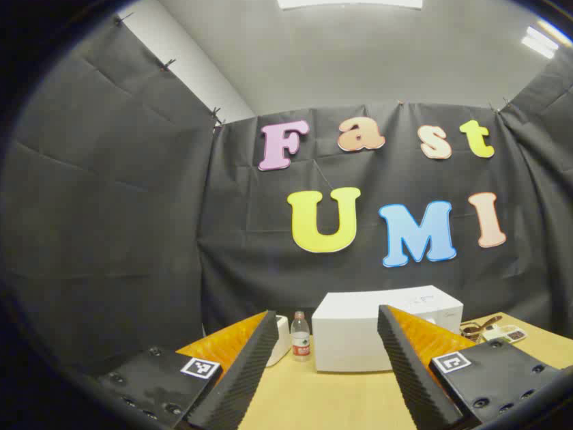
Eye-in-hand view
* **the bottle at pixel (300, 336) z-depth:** 645 mm
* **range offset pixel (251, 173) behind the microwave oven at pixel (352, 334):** 676 mm
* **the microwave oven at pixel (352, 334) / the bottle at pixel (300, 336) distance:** 212 mm
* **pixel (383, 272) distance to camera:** 854 mm
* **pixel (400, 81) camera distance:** 1777 mm
